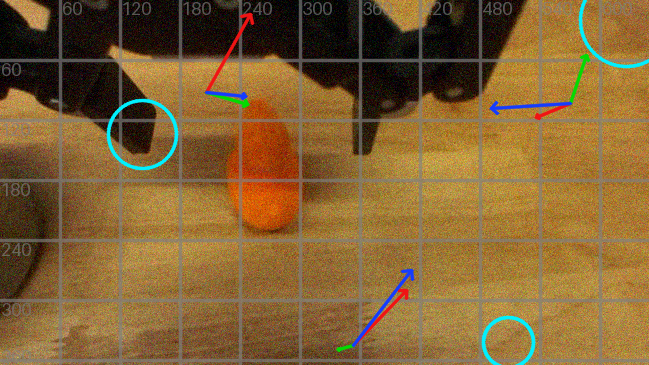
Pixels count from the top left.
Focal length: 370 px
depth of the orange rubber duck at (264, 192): 6.8 in
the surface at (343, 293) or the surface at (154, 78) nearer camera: the surface at (343, 293)
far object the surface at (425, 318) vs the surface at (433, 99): the surface at (433, 99)
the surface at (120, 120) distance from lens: 5.3 in
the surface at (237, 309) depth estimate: 6.6 in
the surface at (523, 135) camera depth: 9.1 in
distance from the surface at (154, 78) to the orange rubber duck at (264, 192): 4.3 in
